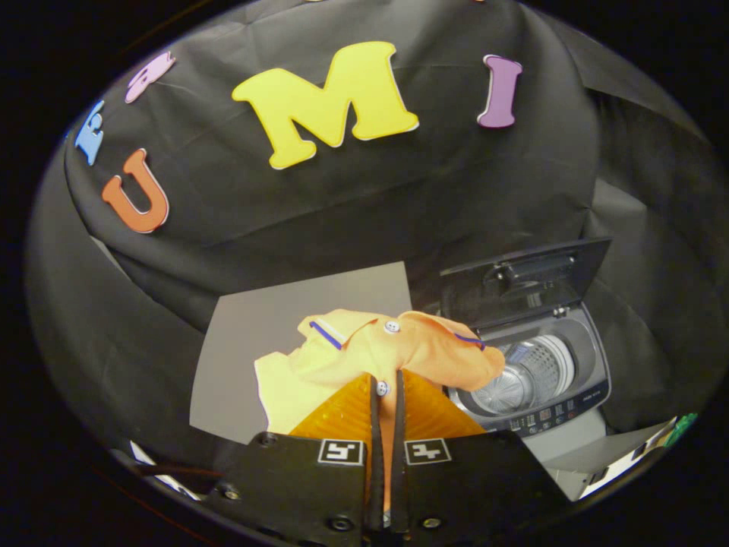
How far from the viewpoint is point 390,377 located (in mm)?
122

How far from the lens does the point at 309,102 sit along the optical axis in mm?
359

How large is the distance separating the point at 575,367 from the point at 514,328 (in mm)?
211

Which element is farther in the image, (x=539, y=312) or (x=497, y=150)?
(x=497, y=150)

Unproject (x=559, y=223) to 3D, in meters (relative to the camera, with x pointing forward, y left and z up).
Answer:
(0.623, -0.659, 0.203)

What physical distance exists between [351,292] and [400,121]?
1.372ft

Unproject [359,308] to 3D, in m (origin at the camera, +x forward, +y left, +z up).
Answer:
(0.323, 0.007, -0.053)

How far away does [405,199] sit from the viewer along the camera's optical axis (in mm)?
619

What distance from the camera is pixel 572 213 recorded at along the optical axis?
572mm

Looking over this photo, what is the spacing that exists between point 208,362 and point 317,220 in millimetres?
484

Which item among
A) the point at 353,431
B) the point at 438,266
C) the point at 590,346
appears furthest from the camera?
the point at 438,266

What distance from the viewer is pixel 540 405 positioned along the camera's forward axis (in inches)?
12.23

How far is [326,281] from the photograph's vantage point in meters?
0.374

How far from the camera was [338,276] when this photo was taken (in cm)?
37.7

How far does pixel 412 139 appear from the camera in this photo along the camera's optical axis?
47.1 centimetres

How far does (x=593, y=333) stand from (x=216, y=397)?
0.739 m

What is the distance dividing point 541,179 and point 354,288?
67.7 cm

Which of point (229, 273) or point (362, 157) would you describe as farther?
point (229, 273)

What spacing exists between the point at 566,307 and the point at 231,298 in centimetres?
70.8

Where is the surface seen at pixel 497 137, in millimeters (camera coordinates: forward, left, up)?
(470, -334, 416)

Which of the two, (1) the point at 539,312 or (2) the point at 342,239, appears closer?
(1) the point at 539,312

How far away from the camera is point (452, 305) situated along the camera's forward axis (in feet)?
1.321

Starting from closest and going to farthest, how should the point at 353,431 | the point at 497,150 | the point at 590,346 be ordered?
the point at 353,431
the point at 590,346
the point at 497,150
